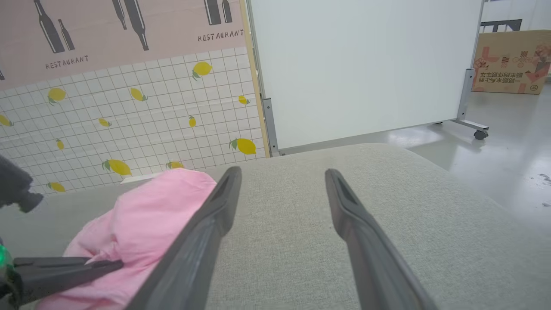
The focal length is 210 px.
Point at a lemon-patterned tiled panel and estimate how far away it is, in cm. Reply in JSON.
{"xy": [129, 112], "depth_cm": 85.8}
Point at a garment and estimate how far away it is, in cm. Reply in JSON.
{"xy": [150, 211], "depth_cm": 24.9}
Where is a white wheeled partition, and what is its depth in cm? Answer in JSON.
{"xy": [361, 64], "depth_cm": 103.2}
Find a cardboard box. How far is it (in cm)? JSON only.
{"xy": [510, 60], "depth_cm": 159.2}
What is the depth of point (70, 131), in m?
0.86
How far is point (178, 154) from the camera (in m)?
0.96
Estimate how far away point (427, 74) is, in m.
1.09
